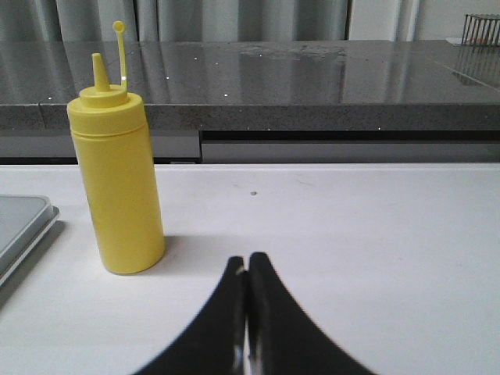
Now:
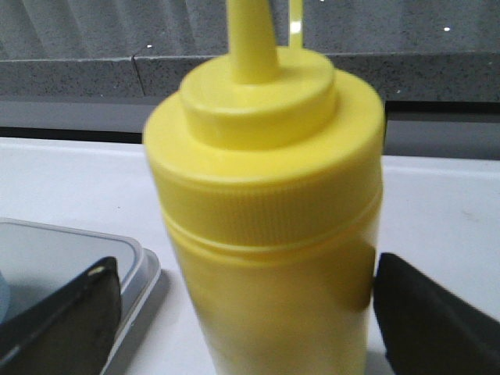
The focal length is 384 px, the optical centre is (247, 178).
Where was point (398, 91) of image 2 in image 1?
[201, 125]
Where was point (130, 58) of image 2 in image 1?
[37, 104]
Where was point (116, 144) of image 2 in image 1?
[20, 165]
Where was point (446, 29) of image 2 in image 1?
[225, 95]
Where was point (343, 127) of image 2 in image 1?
[127, 104]
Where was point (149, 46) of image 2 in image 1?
[50, 98]
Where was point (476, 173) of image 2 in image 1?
[245, 169]
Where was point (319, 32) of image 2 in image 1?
[160, 94]
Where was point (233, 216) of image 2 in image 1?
[95, 123]
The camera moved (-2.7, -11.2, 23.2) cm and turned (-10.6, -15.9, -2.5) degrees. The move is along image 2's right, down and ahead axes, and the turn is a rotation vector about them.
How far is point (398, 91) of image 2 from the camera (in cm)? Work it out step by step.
In image 1: (201, 125)
Lens distortion: small
Corrected for the turn = (201, 125) rotated by (10.6, 15.9, 2.5) degrees = (313, 49)
Parallax in x = 313 - 398 = -85 px
Pixels from centre = 313 - 247 = 66 px
Depth = (focal length × move right - pixels from centre × move ahead) / parallax = (384 × (-2.7) - 66 × 23.2) / (-85) = (-1036.8 - 1531.2) / (-85) = -2568 / (-85) = 30.2 cm
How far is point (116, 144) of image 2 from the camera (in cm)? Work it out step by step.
In image 1: (20, 165)
Lens distortion: small
Corrected for the turn = (20, 165) rotated by (10.6, 15.9, 2.5) degrees = (145, 91)
Parallax in y = 91 - 144 = -53 px
Pixels from centre = 91 - 178 = -87 px
Depth = (focal length × move down - pixels from centre × move ahead) / parallax = (384 × (-11.2) - (-87) × 23.2) / (-53) = (-4300.8 - (-2018.4)) / (-53) = -2282.4 / (-53) = 43.1 cm
